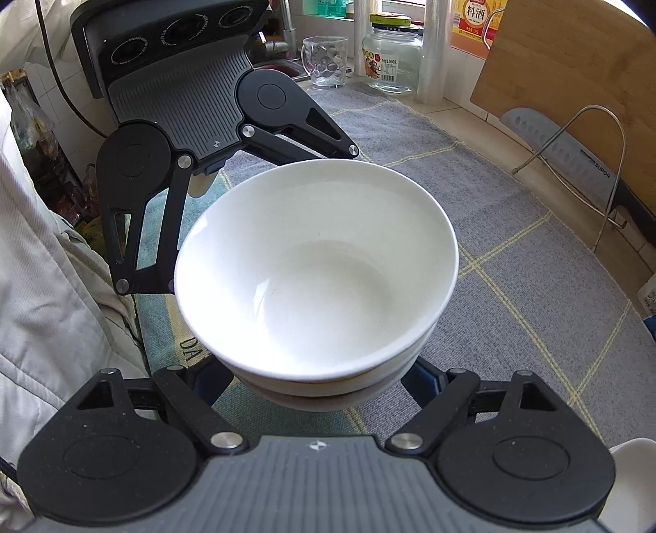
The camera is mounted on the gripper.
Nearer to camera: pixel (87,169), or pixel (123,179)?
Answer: Pixel (123,179)
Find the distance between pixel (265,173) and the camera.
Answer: Approximately 138 mm
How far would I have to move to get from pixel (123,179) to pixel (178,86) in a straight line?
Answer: Approximately 56 mm
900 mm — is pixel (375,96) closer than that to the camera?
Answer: Yes
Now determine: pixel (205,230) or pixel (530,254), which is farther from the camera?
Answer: Pixel (530,254)
